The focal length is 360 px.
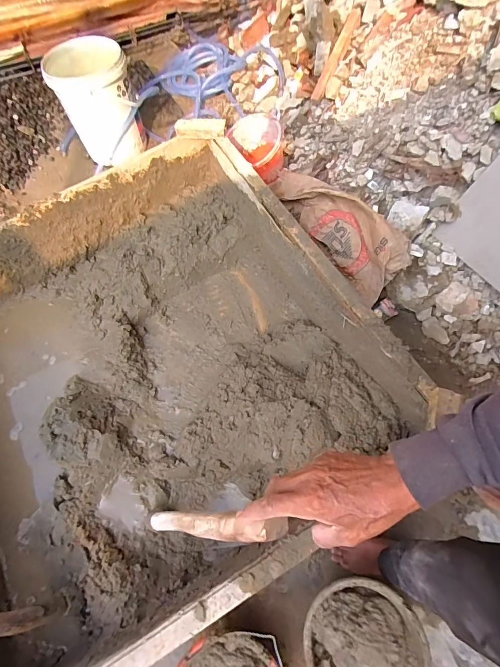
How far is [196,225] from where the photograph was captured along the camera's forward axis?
122.4 cm

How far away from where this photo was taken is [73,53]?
52.05 inches

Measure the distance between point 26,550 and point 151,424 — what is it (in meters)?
0.44

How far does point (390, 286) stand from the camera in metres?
1.18

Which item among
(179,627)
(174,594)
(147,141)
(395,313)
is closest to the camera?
(179,627)

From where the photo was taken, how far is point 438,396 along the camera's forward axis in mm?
757

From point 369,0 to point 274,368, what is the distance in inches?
51.47

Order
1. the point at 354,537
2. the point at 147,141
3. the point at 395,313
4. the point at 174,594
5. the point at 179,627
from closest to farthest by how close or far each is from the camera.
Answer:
1. the point at 354,537
2. the point at 179,627
3. the point at 174,594
4. the point at 395,313
5. the point at 147,141

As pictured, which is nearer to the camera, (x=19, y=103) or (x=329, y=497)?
(x=329, y=497)

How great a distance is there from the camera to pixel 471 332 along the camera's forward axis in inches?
44.03

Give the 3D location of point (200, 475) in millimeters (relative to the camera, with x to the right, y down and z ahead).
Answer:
(-139, 399, 1008)

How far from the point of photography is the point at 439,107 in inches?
41.07

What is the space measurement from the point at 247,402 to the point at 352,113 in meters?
1.06

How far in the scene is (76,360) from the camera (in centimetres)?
118.9

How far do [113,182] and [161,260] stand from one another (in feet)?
0.91

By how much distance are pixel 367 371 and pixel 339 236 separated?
0.49 meters

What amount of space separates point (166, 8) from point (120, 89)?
73.9 cm

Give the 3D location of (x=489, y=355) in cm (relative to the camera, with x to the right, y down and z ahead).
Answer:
(72.6, 6.8, 108.8)

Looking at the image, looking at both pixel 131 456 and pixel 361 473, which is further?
pixel 131 456

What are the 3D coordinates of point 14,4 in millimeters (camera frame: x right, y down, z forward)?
(-1004, -1403, 1535)

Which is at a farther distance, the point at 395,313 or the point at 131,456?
the point at 395,313

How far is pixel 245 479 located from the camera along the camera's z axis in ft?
3.19

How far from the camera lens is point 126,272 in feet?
3.87
